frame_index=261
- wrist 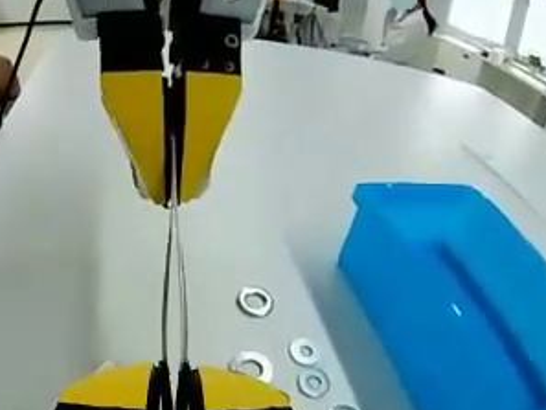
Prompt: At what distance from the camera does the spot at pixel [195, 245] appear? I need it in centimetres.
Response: 22.7

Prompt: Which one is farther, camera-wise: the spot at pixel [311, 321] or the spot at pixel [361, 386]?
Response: spot at pixel [311, 321]

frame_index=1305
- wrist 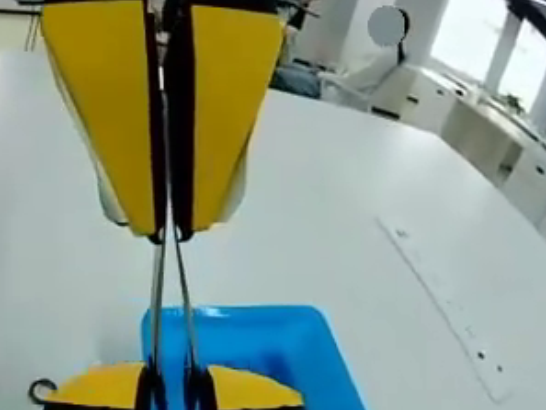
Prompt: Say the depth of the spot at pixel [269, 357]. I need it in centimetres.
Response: 27.1

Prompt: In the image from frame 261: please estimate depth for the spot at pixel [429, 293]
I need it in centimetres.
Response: 16.7

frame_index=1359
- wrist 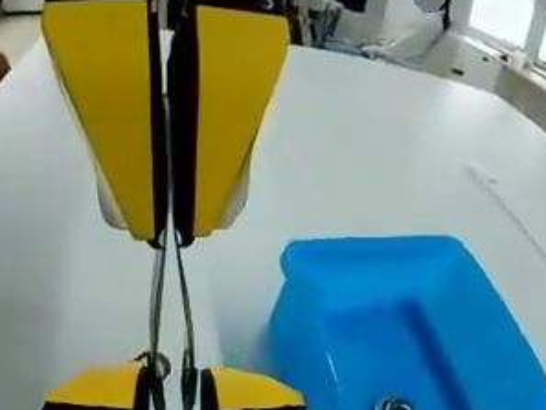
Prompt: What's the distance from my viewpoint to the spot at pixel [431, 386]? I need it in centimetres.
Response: 19.2

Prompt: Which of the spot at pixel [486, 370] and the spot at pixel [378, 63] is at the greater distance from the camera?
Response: spot at pixel [378, 63]

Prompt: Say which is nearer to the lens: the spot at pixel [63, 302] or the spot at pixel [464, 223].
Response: spot at pixel [63, 302]

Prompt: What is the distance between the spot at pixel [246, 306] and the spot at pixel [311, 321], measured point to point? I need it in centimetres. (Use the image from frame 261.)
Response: 3.6

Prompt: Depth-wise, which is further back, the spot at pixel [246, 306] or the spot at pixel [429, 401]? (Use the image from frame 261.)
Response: spot at pixel [246, 306]

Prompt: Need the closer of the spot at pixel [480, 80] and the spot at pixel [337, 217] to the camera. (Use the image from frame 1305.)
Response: spot at pixel [337, 217]

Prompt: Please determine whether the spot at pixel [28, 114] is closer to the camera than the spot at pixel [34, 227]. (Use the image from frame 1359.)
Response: No.

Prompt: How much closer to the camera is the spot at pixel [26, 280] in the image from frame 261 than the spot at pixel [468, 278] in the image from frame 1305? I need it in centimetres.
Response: 32.3

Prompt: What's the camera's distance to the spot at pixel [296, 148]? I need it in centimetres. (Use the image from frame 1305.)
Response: 62.7

